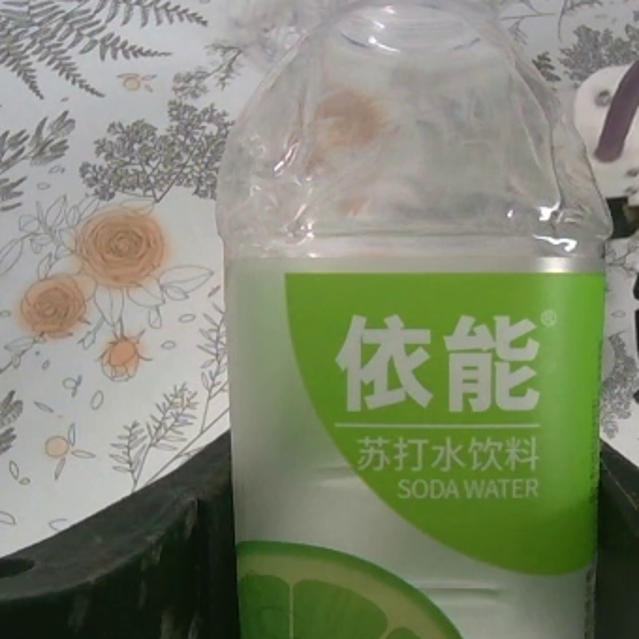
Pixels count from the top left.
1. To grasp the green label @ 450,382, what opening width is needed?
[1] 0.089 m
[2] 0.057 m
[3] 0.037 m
[3] 0.037 m
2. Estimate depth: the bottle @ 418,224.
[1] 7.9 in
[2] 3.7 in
[2] 3.7 in
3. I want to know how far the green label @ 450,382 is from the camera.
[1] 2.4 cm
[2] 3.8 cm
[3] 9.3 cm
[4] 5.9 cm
[3] 9.3 cm
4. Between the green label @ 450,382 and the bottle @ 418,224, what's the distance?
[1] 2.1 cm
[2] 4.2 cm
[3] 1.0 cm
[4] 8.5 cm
[1] 2.1 cm
